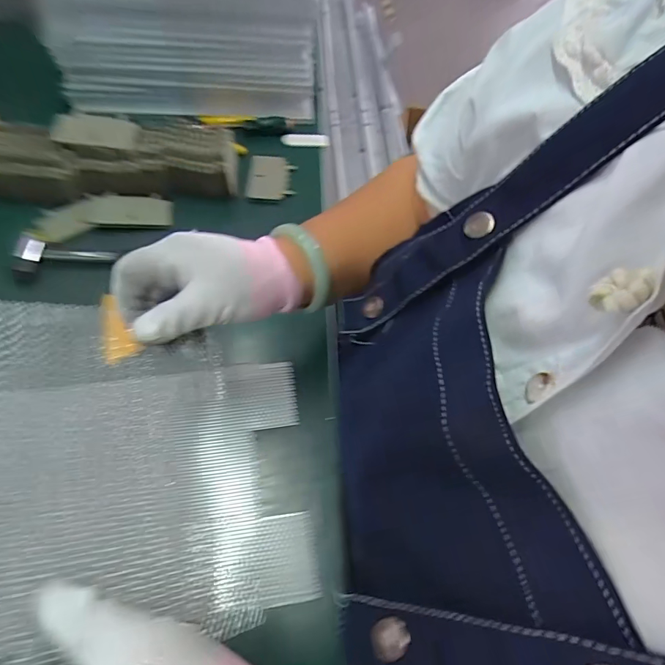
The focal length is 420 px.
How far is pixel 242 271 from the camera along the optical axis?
0.285m

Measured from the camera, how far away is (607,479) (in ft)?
0.469

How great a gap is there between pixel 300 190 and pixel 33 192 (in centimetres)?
31.9

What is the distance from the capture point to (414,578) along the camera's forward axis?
0.205 m

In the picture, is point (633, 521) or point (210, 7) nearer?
point (633, 521)

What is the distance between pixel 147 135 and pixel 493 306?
0.491 meters

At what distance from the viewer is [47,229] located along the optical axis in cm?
47.6

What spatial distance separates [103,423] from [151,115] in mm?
484

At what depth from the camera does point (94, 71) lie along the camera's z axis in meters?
0.573

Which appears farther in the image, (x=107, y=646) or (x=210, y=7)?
(x=210, y=7)

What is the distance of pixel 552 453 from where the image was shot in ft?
0.522

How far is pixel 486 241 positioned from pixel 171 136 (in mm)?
464

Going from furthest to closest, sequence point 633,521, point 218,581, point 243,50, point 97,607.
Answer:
1. point 243,50
2. point 218,581
3. point 97,607
4. point 633,521

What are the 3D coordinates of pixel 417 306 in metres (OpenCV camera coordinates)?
(0.046, -0.014, 0.234)

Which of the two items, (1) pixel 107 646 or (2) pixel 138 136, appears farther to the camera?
(2) pixel 138 136

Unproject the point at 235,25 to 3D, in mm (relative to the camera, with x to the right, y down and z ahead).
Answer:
(-122, -383, 536)

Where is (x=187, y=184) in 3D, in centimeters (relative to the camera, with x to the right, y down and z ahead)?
(-17.8, -17.9, 51.6)

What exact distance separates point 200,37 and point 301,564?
62.2 cm

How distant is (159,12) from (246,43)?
11.1cm

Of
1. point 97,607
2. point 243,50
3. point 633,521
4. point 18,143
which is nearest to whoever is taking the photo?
point 633,521

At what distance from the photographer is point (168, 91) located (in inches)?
23.42

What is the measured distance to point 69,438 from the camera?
12.66 inches

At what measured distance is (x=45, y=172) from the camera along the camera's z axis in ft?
1.570
